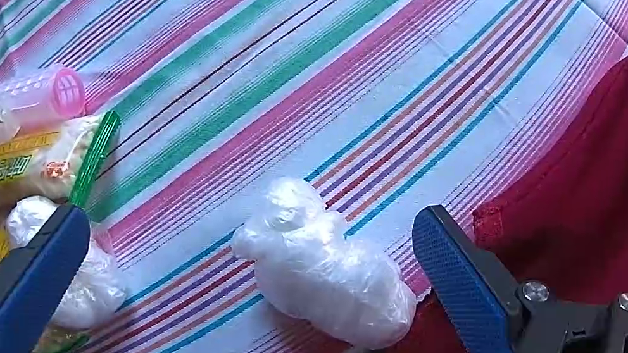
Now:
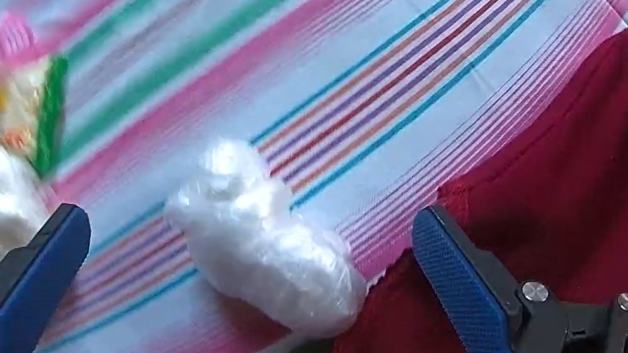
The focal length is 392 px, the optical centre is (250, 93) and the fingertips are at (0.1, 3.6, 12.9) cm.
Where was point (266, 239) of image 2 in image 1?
[331, 261]
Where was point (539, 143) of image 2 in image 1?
[558, 165]
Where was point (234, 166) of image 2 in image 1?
[298, 199]
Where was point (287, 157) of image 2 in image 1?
[338, 192]
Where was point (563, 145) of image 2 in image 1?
[579, 164]
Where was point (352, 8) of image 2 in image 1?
[387, 57]
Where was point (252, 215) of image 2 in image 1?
[316, 241]
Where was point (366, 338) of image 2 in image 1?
[414, 350]
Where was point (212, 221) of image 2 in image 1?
[281, 249]
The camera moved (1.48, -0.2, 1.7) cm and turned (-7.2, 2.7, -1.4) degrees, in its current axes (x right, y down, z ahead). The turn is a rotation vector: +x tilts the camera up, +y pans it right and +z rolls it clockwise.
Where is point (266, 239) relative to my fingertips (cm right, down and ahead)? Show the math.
Match in image 1: (331, 261)
Lens distortion: too large to triangulate
Depth ~ 10.9 cm
Right of the camera ~ 0.5 cm
Down from the camera ~ 4.3 cm
From the fingertips = (right, down, depth) - fingertips = (0.5, 4.3, 10.9) - (0.1, 3.6, 12.9) = (0.4, 0.7, -2.0) cm
If I closed now, would that point be between the fingertips? yes
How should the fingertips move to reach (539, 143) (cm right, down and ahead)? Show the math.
Match in image 1: (558, 165)
Lens distortion: too large to triangulate
Depth ~ 11.4 cm
Right of the camera ~ 10.7 cm
Down from the camera ~ 1.8 cm
From the fingertips = (right, down, depth) - fingertips = (10.7, 1.8, 11.4) - (0.1, 3.6, 12.9) = (10.6, -1.8, -1.5) cm
If I closed now, would that point be between the fingertips? no
